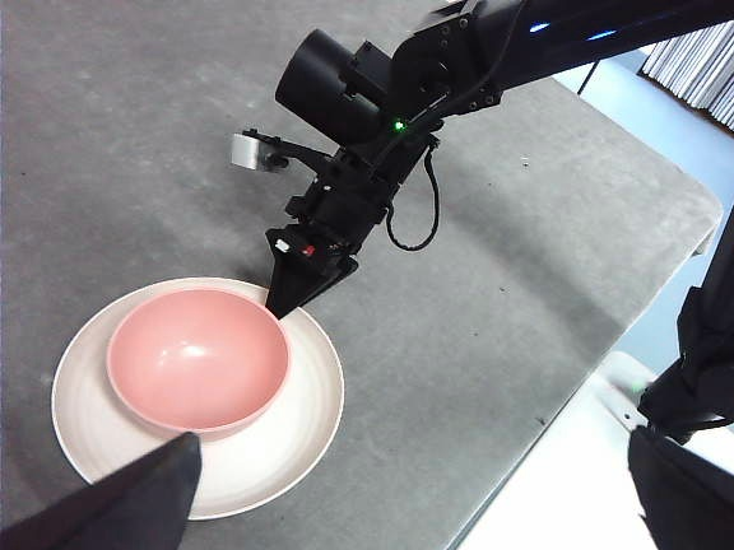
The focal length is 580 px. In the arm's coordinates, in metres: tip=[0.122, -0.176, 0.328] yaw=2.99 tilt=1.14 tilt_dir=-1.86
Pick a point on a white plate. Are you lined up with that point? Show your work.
White plate: at (250, 465)
Going straight down, the gripper lands: below the picture
Offset right in the picture ≈ -0.041 m
Offset up in the picture ≈ 0.149 m
Picture right, in the arm's axes = (cos(yaw), sin(yaw)) = (cos(2.99), sin(2.99)) = (-0.989, 0.151)
Picture up, in the arm's axes = (-sin(yaw), cos(yaw)) = (-0.151, -0.989)
Move = offset right * picture right + offset up * picture up = -0.041 * (-0.989, 0.151) + 0.149 * (-0.151, -0.989) = (0.018, -0.154) m
Goal = tip + move = (0.122, -0.176) + (0.018, -0.154) = (0.140, -0.330) m
Length of the move = sqrt(0.018^2 + (-0.154)^2) = 0.155 m
Lined up (within 0.02 m)? 0.155 >= 0.02, so no
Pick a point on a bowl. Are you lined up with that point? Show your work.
Bowl: at (196, 355)
Going straight down, the gripper lands: below the picture
Offset right in the picture ≈ -0.100 m
Offset up in the picture ≈ 0.233 m
Picture right, in the arm's axes = (cos(yaw), sin(yaw)) = (cos(2.99), sin(2.99)) = (-0.989, 0.151)
Picture up, in the arm's axes = (-sin(yaw), cos(yaw)) = (-0.151, -0.989)
Move = offset right * picture right + offset up * picture up = -0.100 * (-0.989, 0.151) + 0.233 * (-0.151, -0.989) = (0.064, -0.246) m
Goal = tip + move = (0.122, -0.176) + (0.064, -0.246) = (0.186, -0.422) m
Length of the move = sqrt(0.064^2 + (-0.246)^2) = 0.254 m
Lined up (within 0.02 m)? 0.254 >= 0.02, so no
